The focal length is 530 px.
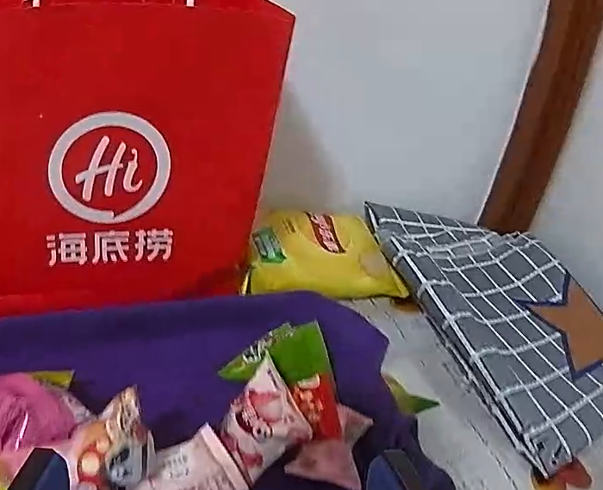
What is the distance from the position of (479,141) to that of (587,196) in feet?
0.546

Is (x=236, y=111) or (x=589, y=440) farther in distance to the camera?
(x=589, y=440)

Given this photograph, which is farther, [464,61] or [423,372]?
[464,61]

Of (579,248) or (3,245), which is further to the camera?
(579,248)

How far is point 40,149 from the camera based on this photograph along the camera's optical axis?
30.7 centimetres

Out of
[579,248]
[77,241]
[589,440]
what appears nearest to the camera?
[77,241]

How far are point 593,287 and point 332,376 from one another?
0.437 m

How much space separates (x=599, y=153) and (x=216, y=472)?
0.609m

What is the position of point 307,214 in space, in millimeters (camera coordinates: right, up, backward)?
(7, 31, -553)

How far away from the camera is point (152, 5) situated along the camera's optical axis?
0.930ft

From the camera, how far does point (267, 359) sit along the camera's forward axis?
354mm

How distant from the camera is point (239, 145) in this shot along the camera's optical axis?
36.4cm

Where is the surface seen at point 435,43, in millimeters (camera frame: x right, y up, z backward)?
(158, 232, -566)

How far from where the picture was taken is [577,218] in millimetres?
660

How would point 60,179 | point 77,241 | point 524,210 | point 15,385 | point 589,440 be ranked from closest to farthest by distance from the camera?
point 15,385
point 60,179
point 77,241
point 589,440
point 524,210

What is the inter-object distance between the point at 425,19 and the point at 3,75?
0.441 meters

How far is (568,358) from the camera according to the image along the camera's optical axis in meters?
0.513

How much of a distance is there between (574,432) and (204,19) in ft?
1.446

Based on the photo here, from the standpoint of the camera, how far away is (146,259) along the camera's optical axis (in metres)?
0.389

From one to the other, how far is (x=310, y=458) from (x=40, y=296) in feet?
0.776

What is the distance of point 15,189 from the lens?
315mm

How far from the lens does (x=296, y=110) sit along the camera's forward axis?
0.534 m

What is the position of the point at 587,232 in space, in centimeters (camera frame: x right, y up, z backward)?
(38.9, 2.9, -64.5)
